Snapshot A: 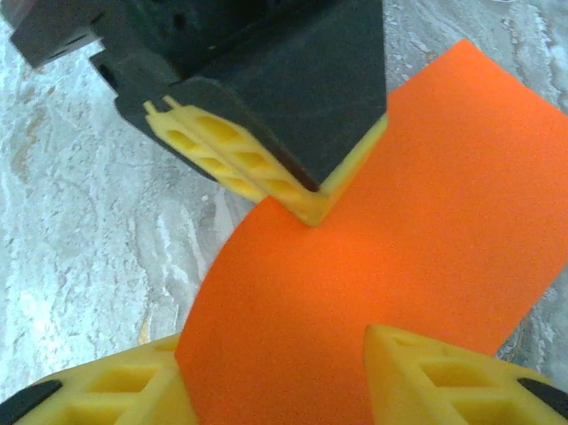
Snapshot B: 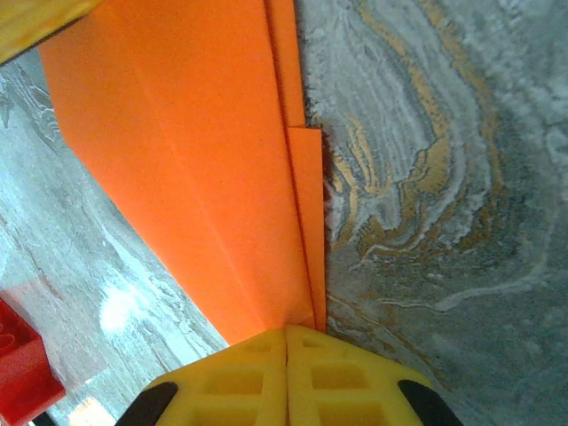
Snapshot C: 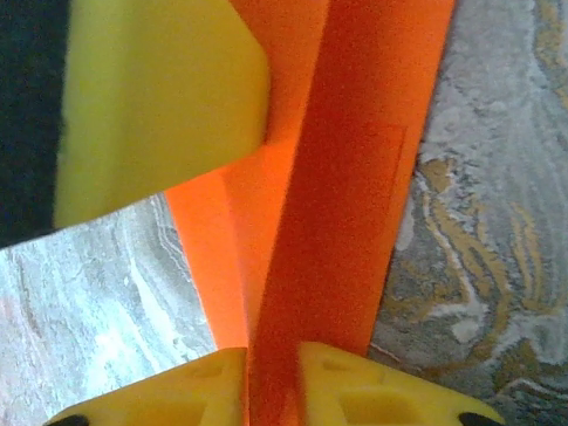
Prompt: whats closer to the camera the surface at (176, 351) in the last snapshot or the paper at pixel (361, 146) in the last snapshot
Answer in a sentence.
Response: The closer one is the paper at pixel (361, 146) in the last snapshot.

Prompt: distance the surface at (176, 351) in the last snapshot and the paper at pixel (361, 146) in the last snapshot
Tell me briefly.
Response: Close to 81 mm.

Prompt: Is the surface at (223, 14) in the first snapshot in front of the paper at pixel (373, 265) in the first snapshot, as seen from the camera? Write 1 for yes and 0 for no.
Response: 1

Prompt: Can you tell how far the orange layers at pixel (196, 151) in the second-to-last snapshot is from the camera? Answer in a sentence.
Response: The orange layers at pixel (196, 151) in the second-to-last snapshot sits about 81 mm away.

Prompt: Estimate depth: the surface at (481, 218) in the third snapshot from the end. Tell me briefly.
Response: Close to 138 mm.

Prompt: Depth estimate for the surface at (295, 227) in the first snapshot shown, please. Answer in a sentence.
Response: The surface at (295, 227) in the first snapshot shown sits about 121 mm away.

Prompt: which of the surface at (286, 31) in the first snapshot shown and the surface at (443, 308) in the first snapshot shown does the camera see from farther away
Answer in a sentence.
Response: I think the surface at (443, 308) in the first snapshot shown.

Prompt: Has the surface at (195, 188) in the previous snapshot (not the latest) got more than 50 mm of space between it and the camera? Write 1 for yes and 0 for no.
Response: 1

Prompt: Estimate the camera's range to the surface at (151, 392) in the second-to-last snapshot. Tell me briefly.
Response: Looks like 60 mm.

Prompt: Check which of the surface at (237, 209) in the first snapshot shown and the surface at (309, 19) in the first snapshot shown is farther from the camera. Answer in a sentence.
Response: I think the surface at (237, 209) in the first snapshot shown.

